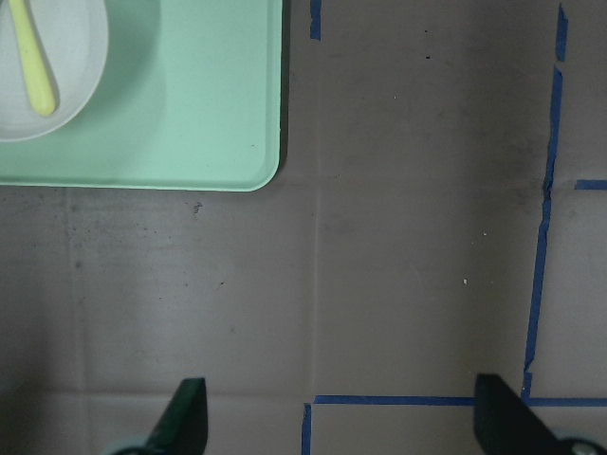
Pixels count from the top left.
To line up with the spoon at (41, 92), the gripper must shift left.
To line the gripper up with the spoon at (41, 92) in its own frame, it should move 266 millimeters to the left and 160 millimeters up.
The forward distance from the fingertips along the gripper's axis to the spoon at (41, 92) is 272 millimeters.
